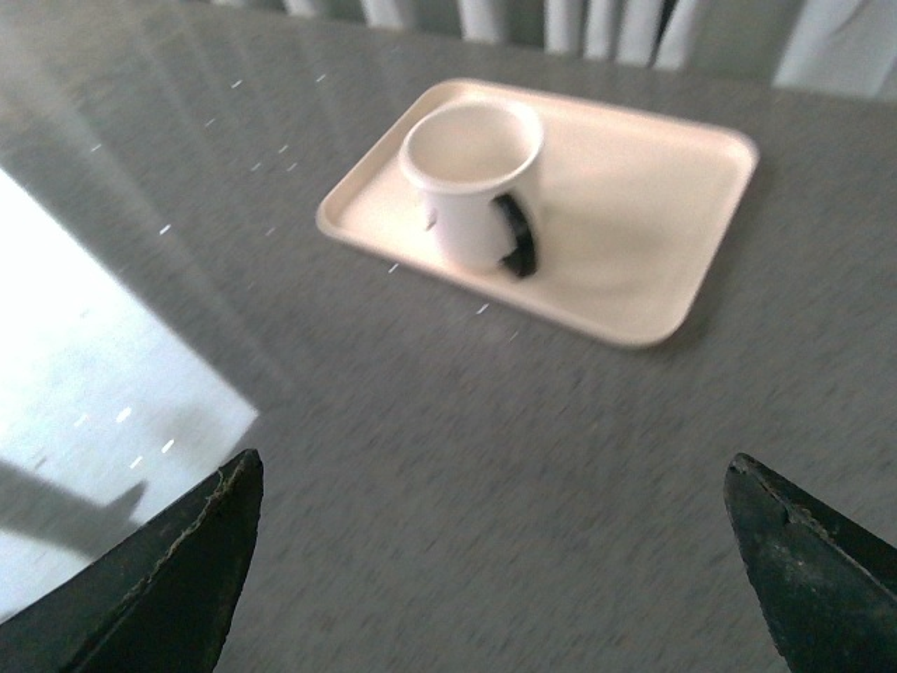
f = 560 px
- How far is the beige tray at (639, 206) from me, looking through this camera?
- 437 mm
